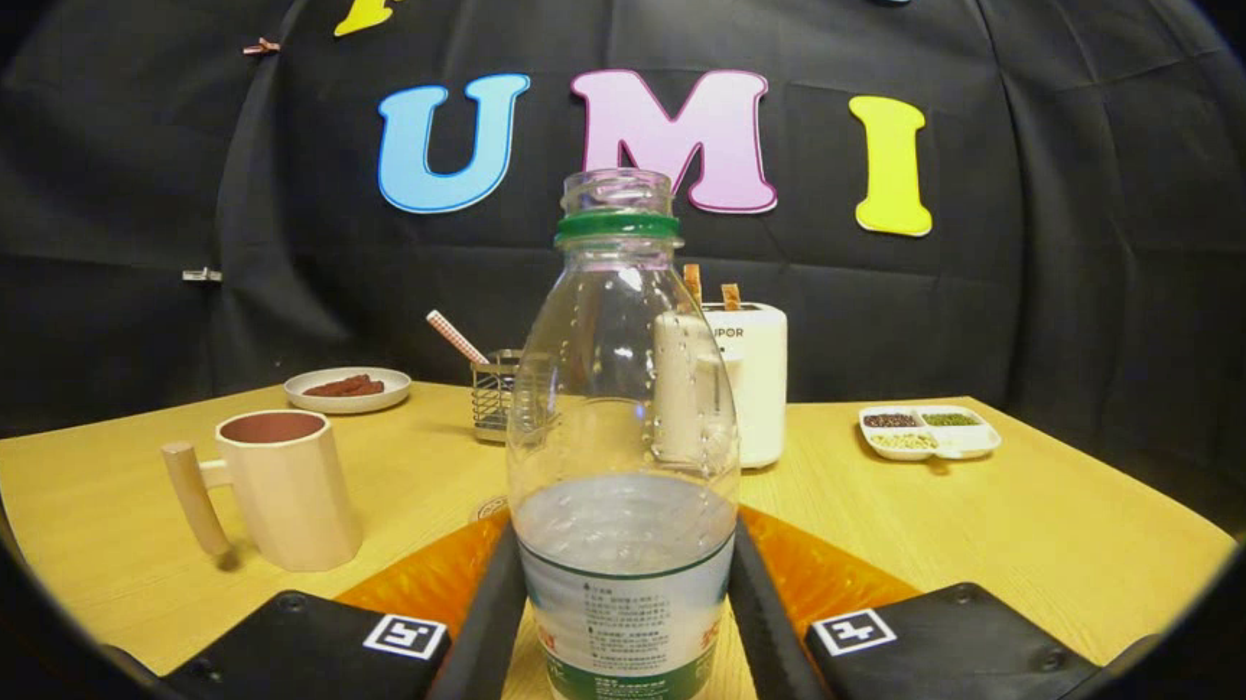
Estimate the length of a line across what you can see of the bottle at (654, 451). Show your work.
Actual size ~ 5.7 cm
Edges: (507, 451), (738, 451)
Size in the image = 738 - 507 = 231 px
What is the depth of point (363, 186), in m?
0.834
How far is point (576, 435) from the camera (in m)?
0.103
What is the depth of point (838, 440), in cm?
45.4
